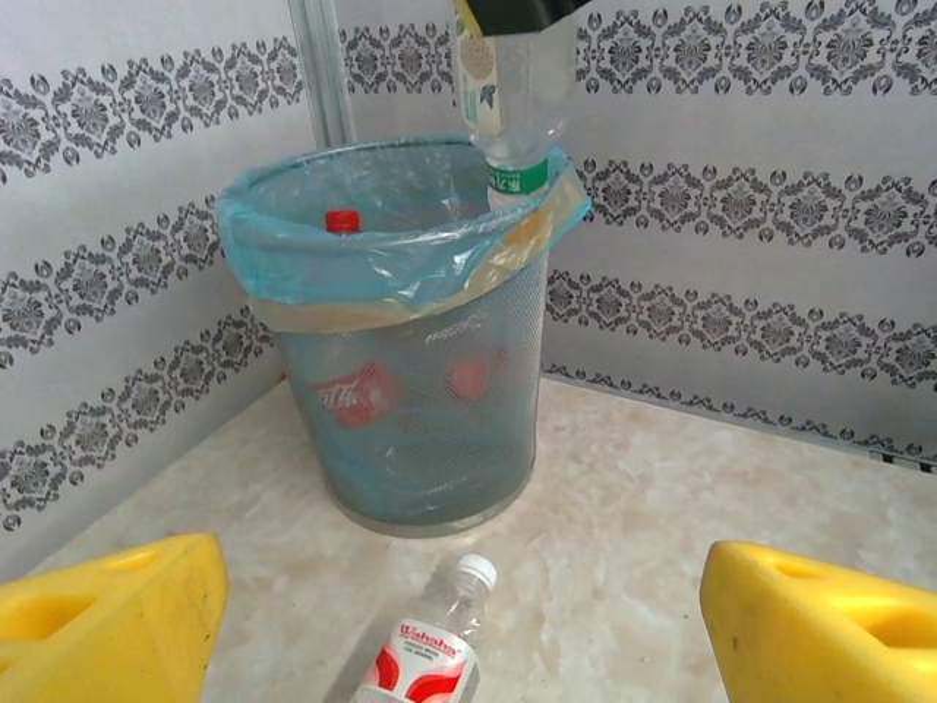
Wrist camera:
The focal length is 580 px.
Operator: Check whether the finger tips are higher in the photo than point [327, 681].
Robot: Yes.
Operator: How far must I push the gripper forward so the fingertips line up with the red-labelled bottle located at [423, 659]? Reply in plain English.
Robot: Measured along the approach axis, the fingertips are short of the red-labelled bottle located at [423, 659] by 16.1 centimetres.
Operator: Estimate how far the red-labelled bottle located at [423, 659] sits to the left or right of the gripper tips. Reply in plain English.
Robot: Compared with the fingertips, the red-labelled bottle located at [423, 659] sits off to the side by 2.3 centimetres to the left.
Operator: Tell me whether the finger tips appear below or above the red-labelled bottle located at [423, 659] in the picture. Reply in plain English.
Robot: The finger tips appear above the red-labelled bottle located at [423, 659] in the picture.
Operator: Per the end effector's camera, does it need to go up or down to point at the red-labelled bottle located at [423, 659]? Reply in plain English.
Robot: Per the wrist feed, pointing the jaws at the red-labelled bottle located at [423, 659] needs a move down.
